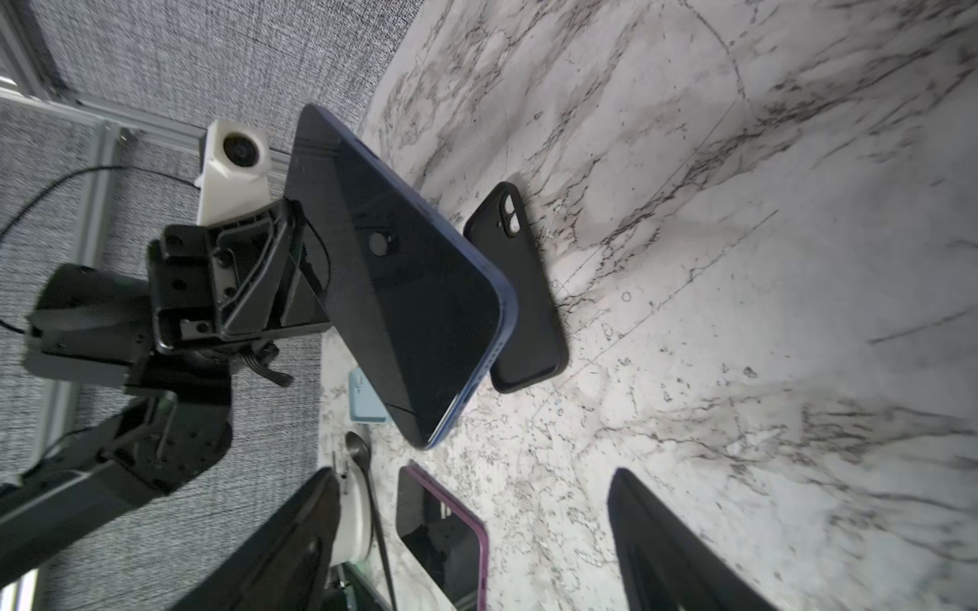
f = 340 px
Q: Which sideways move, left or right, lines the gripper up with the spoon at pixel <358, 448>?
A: left
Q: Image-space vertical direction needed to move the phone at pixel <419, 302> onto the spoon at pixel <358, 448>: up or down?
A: down
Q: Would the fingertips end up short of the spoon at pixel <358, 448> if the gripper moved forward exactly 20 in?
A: no
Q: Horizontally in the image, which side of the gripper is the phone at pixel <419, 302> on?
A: left
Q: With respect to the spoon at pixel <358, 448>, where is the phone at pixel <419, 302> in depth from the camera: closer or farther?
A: closer
